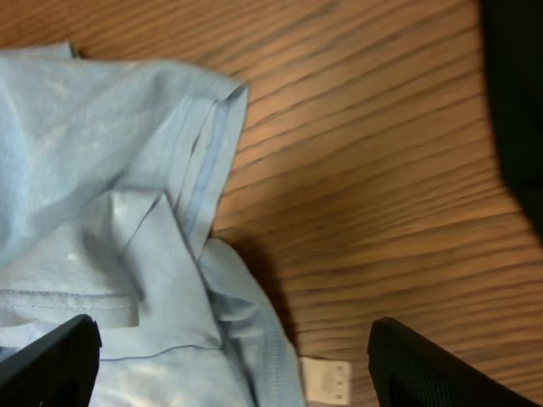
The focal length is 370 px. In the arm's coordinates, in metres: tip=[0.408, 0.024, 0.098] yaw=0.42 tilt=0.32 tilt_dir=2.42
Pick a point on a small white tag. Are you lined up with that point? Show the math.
Small white tag: at (327, 379)
Spot straight below the gripper: (261, 240)
Gap right in the image ≈ 0.037 m
Gap up in the image ≈ -0.078 m
Image right, in the arm's axes = (cos(yaw), sin(yaw)) = (cos(0.42), sin(0.42)) = (0.913, 0.408)
Image up, in the arm's axes = (-sin(yaw), cos(yaw)) = (-0.408, 0.913)
Move = gap right · image right + gap up · image up = 0.037 · (0.913, 0.408) + (-0.078) · (-0.408, 0.913) = (0.066, -0.056) m
New position = tip + move = (0.408, 0.024) + (0.066, -0.056) = (0.474, -0.032) m
Length of the move = √(0.066² + (-0.056)²) = 0.087 m
Lined up (within 0.02 m)? 0.087 ≥ 0.02, so no
